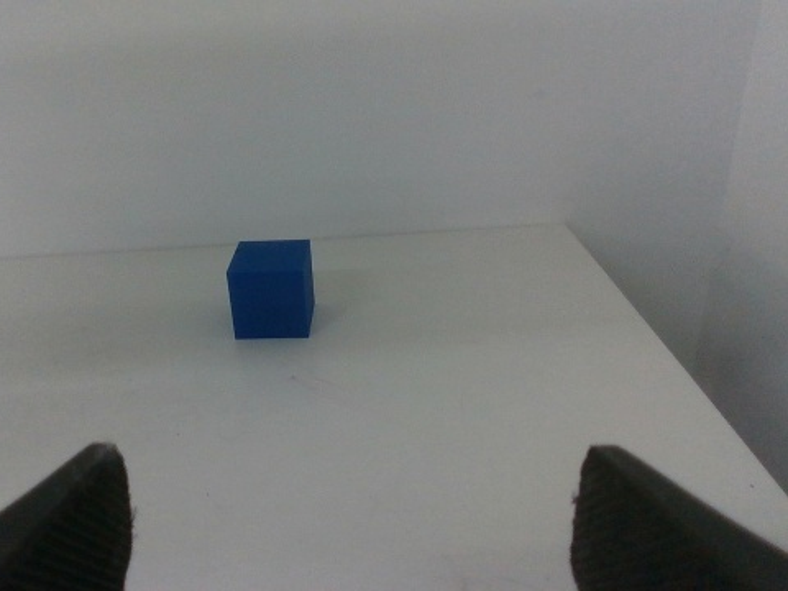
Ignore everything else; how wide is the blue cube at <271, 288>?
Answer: 5.5 centimeters
